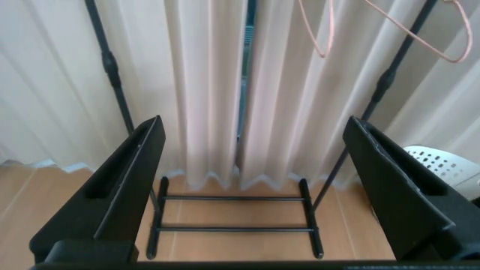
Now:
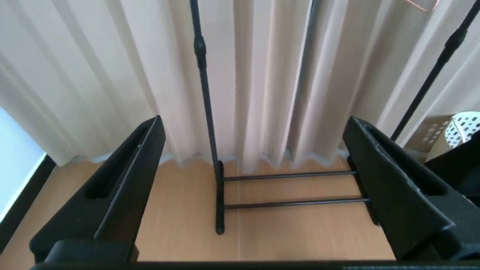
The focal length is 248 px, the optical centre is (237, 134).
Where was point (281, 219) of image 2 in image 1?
[220, 245]
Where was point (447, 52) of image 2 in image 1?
[378, 91]
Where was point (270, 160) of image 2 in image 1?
[219, 178]
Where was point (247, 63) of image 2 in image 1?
[183, 81]
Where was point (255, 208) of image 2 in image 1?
[194, 231]
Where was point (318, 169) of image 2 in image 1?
[268, 192]
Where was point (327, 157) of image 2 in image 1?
[278, 181]
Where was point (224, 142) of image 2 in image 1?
[171, 155]
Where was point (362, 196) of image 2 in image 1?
[307, 226]
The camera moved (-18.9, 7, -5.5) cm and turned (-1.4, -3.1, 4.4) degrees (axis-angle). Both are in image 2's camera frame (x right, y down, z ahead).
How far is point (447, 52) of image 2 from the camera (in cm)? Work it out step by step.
Match in image 1: (378, 91)
Lens distortion: small
With the camera's turn undone = (378, 91) rotated by (1.4, 3.1, -4.4) degrees = (393, 72)
Parallax in x = 393 − 447 = -54 px
Pixels from centre = 393 − 237 = 156 px
Depth = (focal length × move right − pixels from centre × move ahead) ÷ parallax = (248 × (-18.9) − 156 × (-5.5)) ÷ (-54) = (-4687.2 − (-858)) ÷ (-54) = -3829.2 ÷ (-54) = 70.9 cm
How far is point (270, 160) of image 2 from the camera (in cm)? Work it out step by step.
Match in image 1: (219, 178)
Lens distortion: small
With the camera's turn undone = (219, 178) rotated by (1.4, 3.1, -4.4) degrees = (236, 172)
Parallax in x = 236 − 270 = -34 px
Pixels from centre = 236 − 237 = -1 px
Depth = (focal length × move right − pixels from centre × move ahead) ÷ parallax = (248 × (-18.9) − (-1) × (-5.5)) ÷ (-34) = (-4687.2 − 5.5) ÷ (-34) = -4692.7 ÷ (-34) = 138.0 cm
